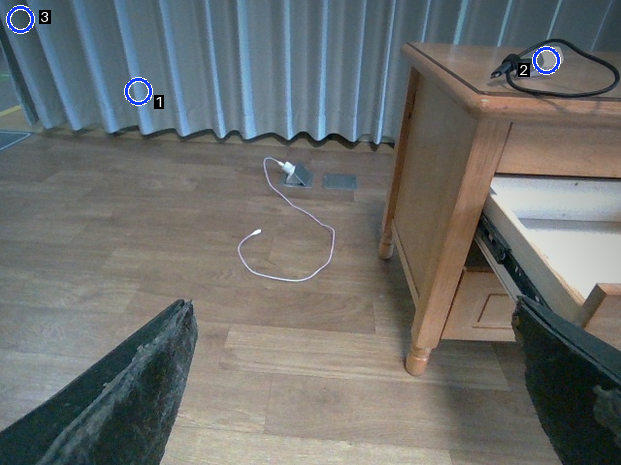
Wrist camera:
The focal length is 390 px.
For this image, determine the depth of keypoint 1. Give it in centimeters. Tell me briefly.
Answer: Close to 160.1 cm.
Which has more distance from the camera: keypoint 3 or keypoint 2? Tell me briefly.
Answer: Keypoint 3, by depth.
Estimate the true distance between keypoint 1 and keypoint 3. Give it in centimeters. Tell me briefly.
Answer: Around 48.6 cm.
